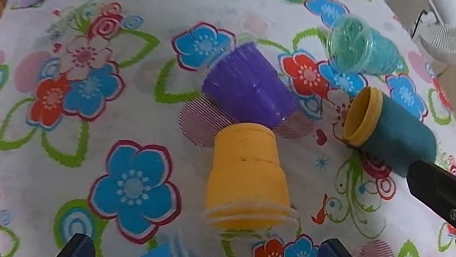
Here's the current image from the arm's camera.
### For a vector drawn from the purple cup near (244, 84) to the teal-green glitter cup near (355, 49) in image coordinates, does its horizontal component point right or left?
right

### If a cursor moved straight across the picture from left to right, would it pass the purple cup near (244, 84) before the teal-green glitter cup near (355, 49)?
yes

